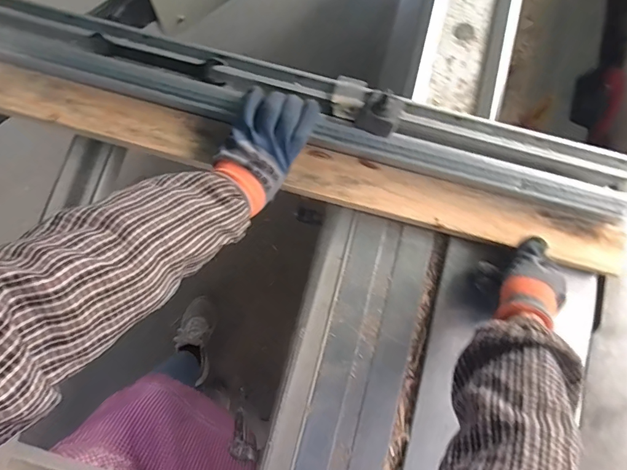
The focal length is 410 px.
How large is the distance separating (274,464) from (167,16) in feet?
3.55

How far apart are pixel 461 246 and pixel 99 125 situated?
0.49m

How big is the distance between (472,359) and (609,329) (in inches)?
9.98

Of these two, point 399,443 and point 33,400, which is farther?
point 399,443

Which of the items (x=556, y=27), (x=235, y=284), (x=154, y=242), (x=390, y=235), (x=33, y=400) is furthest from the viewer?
(x=235, y=284)

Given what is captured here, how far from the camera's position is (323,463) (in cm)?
48.8

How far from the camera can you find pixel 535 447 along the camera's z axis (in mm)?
319

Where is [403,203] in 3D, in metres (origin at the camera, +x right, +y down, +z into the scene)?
(0.112, -0.039, 0.530)

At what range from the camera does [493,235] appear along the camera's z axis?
52.5 cm

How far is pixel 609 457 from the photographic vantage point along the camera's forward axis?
0.51m

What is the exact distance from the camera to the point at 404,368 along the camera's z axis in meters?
0.52

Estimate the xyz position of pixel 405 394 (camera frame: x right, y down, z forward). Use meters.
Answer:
(0.110, 0.193, 0.513)

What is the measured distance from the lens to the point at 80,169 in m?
0.52

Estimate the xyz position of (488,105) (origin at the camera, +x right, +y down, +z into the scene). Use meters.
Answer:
(0.279, -0.207, 0.685)

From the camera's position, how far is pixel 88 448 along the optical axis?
61.9 centimetres

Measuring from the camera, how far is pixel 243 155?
0.47 m

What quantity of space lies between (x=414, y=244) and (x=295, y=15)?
4.530ft

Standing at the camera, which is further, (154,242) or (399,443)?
(399,443)

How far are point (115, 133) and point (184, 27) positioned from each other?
771mm

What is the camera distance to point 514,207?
53.4 cm

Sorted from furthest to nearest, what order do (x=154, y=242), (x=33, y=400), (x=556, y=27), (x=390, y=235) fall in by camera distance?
(x=556, y=27), (x=390, y=235), (x=154, y=242), (x=33, y=400)

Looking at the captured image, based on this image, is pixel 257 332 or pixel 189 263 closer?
pixel 189 263

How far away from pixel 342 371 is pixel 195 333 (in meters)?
0.75
